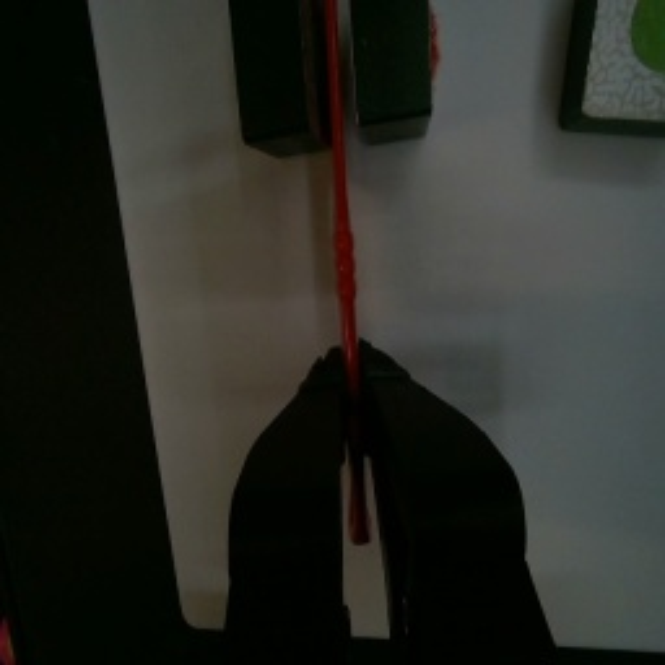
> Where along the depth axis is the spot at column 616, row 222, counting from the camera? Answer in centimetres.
13.1 centimetres from the camera.
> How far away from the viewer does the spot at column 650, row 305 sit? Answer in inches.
Maybe 5.3 inches.
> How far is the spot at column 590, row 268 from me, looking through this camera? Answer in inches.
I'd estimate 5.3 inches.
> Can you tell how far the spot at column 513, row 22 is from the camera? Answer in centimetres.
12.5 centimetres or so.
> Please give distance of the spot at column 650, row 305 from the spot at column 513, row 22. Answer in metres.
Roughly 0.083 metres.
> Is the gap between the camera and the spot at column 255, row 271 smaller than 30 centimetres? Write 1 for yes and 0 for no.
1
